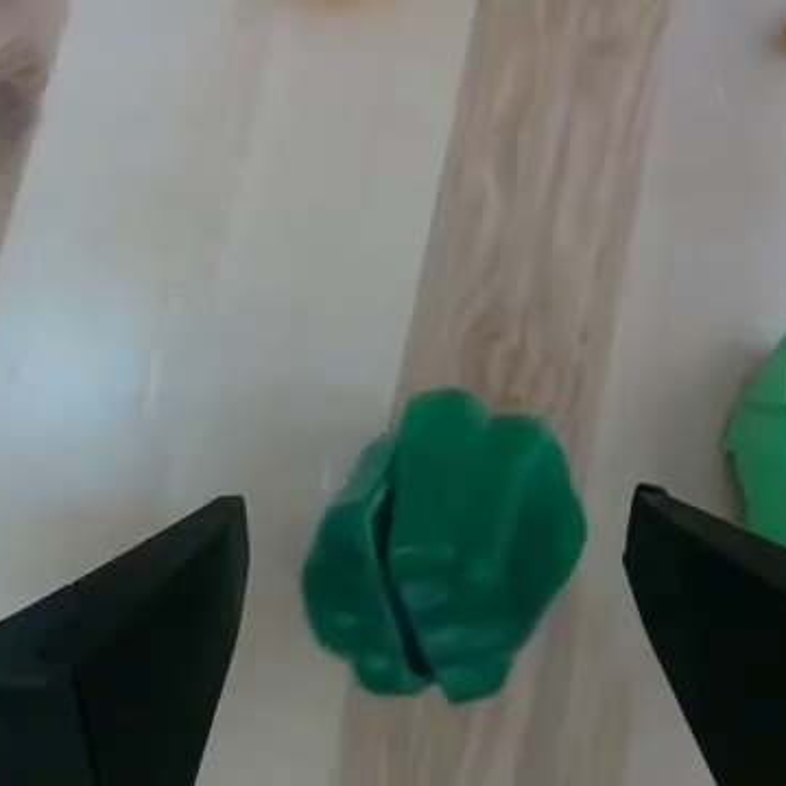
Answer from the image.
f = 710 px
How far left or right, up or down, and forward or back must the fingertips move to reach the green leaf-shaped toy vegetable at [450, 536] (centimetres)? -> That's 0.3 centimetres right, 0.0 centimetres down and 0.3 centimetres back.
